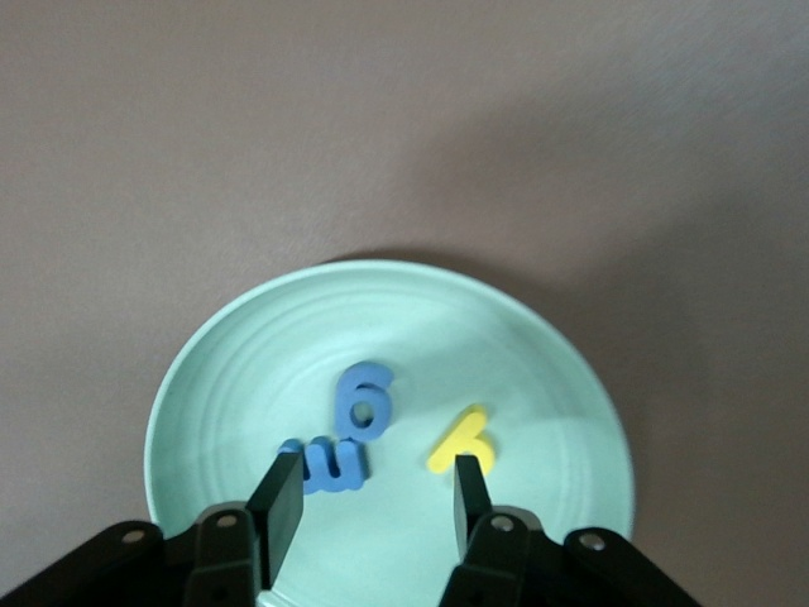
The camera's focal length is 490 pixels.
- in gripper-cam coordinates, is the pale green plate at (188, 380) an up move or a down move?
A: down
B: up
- B
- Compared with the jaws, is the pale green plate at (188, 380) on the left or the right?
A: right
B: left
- B
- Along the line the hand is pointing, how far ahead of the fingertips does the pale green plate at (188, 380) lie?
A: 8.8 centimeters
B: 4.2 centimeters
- B
